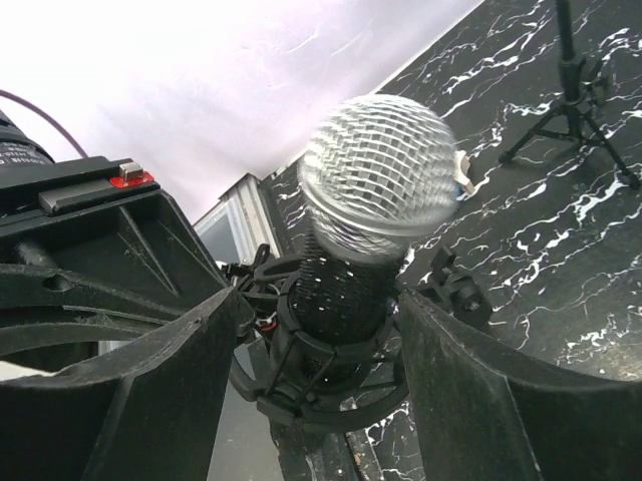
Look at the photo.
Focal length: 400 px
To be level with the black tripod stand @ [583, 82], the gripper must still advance 12 in.
